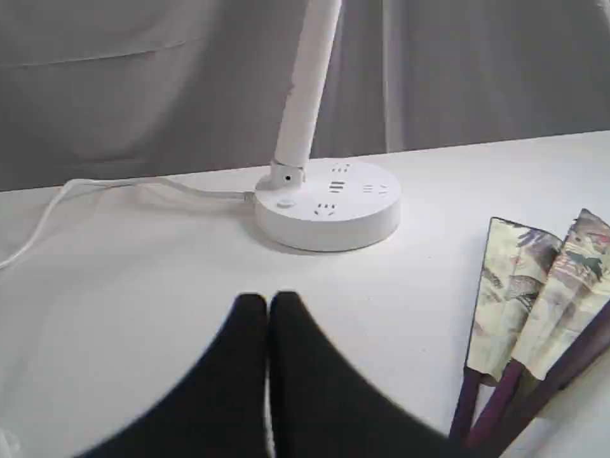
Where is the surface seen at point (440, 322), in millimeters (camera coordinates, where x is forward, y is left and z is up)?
(436, -99, -68)

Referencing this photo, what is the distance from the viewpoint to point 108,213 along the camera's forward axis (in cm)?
59.8

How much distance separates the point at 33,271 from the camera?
0.50 meters

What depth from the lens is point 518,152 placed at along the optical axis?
27.55 inches

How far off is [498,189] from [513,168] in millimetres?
60

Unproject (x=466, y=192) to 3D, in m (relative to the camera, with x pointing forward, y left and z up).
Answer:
(0.618, -0.169, 0.039)

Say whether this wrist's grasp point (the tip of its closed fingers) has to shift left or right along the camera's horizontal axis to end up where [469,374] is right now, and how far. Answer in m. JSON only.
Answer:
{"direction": "right", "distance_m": 0.113}

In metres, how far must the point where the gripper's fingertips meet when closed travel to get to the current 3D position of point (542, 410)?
0.30

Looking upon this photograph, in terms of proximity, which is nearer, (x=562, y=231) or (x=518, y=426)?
(x=518, y=426)

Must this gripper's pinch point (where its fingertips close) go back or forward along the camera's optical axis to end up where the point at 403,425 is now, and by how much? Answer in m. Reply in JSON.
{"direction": "back", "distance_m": 0.052}

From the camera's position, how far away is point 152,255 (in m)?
0.53

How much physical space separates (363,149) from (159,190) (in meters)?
0.72

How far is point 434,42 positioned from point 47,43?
83.0cm

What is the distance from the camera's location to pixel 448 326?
0.43 m

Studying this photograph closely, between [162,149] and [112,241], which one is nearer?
[112,241]

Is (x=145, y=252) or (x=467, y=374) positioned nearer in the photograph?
(x=467, y=374)

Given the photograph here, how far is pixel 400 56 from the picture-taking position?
1239mm

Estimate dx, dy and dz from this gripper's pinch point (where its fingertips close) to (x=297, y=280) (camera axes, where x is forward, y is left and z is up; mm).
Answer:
(369, -1, -21)

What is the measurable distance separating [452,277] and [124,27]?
0.97 m

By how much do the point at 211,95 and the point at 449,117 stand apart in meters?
0.54

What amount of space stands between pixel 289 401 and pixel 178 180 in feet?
1.95

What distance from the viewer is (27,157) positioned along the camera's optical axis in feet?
4.12

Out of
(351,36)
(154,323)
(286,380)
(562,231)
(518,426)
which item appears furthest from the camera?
(351,36)

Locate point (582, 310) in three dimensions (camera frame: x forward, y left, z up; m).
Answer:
(0.439, -0.200, -0.058)

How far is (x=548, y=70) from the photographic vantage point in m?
1.35

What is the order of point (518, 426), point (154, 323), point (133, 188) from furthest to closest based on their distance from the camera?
point (133, 188) → point (154, 323) → point (518, 426)

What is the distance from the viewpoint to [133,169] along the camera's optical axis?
1.30 meters
